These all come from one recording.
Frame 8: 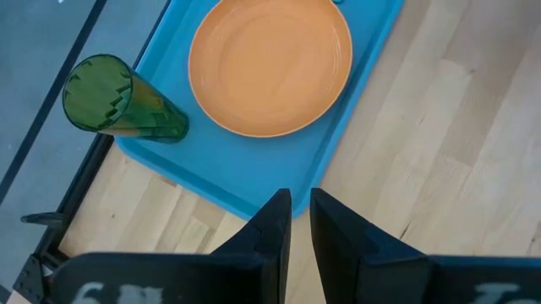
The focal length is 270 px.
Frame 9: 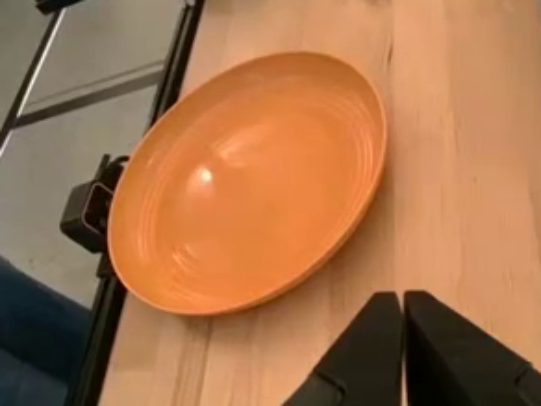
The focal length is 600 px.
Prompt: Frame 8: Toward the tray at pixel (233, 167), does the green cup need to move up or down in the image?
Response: down

